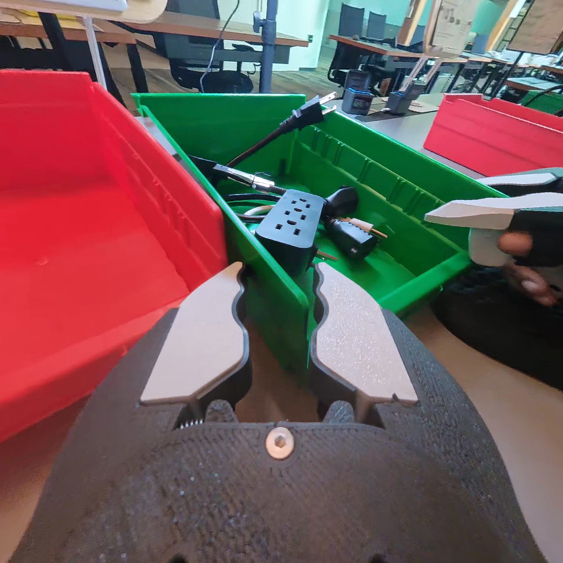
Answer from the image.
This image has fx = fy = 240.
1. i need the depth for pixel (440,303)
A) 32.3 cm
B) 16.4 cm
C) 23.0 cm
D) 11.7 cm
C) 23.0 cm
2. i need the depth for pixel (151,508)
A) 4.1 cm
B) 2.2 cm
A) 4.1 cm
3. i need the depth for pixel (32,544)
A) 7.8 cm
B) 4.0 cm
B) 4.0 cm
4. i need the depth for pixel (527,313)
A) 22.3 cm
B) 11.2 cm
A) 22.3 cm
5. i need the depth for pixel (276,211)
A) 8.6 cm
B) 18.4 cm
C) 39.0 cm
B) 18.4 cm
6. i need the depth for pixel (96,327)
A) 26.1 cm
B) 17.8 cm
B) 17.8 cm
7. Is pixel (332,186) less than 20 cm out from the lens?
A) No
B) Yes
A) No
